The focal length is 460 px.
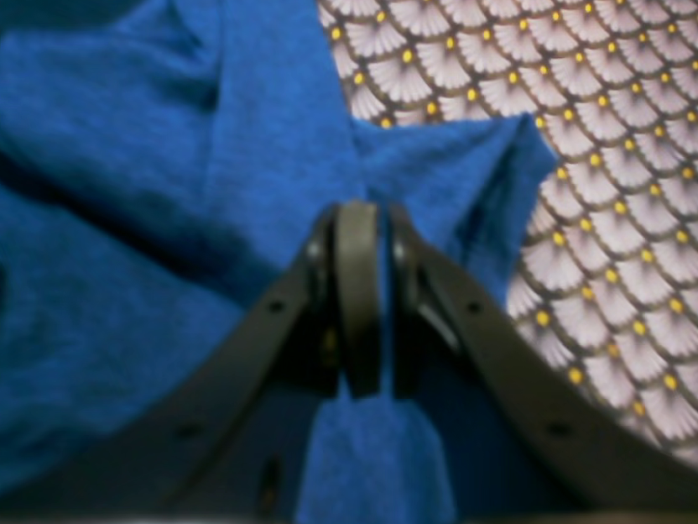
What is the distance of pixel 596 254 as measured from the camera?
22.3cm

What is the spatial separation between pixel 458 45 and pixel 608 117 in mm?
94

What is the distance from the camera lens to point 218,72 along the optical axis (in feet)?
0.679

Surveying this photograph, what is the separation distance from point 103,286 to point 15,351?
3.4 cm

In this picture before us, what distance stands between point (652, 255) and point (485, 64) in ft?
0.436

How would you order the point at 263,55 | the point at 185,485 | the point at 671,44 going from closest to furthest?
the point at 185,485
the point at 263,55
the point at 671,44

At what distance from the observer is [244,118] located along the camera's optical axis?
0.202 meters

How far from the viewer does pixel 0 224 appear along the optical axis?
0.178 meters

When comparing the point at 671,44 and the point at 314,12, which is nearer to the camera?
the point at 314,12

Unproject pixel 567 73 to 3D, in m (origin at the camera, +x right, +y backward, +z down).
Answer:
(0.121, -0.249, -0.104)

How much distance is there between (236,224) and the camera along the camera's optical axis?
189mm

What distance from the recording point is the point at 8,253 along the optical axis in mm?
175

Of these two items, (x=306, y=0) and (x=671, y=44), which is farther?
(x=671, y=44)

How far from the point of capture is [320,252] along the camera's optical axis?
0.101 meters

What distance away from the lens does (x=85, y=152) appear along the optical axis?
185 millimetres

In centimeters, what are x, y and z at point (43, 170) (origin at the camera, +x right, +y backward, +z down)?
(-11.4, -18.1, -3.4)

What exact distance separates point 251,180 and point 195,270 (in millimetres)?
43

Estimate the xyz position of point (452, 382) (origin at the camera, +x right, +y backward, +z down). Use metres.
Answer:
(0.018, -0.079, 0.021)

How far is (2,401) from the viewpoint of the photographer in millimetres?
158

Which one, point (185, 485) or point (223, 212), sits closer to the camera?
point (185, 485)

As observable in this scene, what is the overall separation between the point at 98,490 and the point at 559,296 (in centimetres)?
20.5

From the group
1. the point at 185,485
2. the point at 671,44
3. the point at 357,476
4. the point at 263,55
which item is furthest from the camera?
the point at 671,44

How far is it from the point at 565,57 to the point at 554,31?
0.017 m
